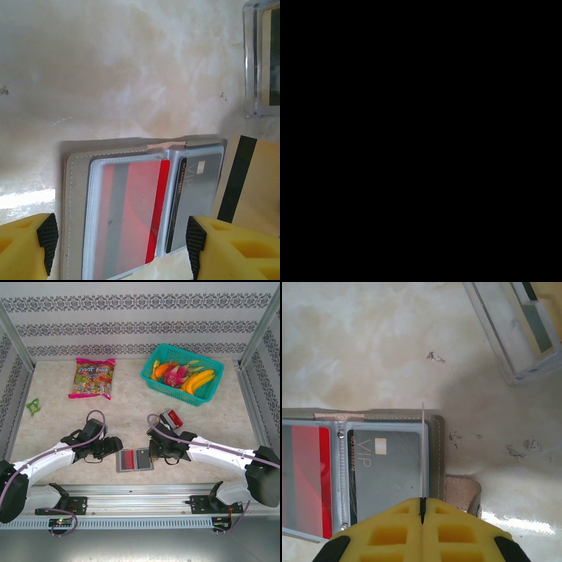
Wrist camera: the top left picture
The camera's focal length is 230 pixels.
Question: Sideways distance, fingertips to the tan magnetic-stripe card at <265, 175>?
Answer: 118 millimetres to the right

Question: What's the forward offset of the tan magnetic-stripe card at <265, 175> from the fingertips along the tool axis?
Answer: Around 88 millimetres

